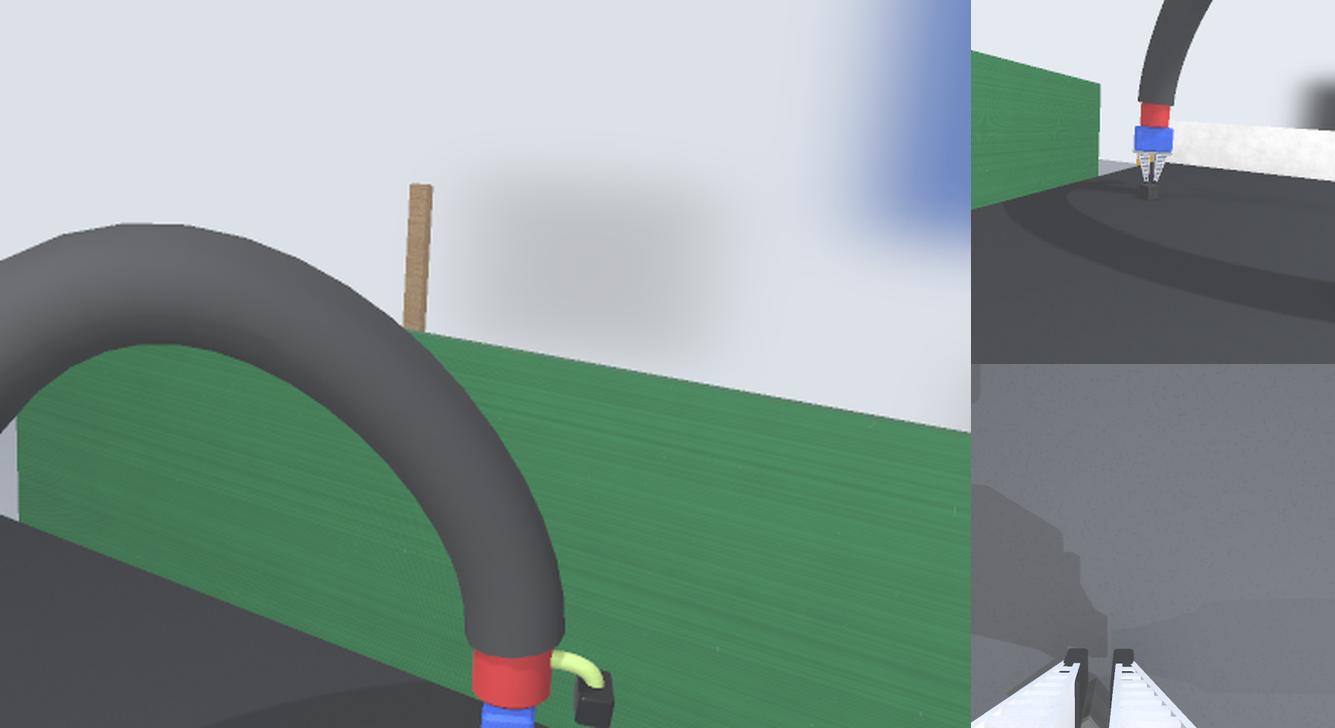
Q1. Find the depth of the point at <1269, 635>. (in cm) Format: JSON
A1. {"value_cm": 15.5}

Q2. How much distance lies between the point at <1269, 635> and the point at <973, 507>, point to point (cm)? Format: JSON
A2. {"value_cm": 14.5}

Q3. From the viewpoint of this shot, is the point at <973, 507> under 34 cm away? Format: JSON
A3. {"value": true}

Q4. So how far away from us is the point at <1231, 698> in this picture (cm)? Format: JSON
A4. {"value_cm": 15.6}

